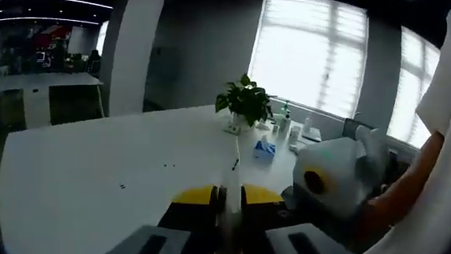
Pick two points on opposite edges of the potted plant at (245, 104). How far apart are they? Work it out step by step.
Physical span ~ 31.3 cm
Endpoints: (227, 90), (263, 119)
Span in the image = sqrt((263 - 227)**2 + (119 - 90)**2) = 46 px
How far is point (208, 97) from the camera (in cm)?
287.2
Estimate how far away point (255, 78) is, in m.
2.542
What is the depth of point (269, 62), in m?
2.426
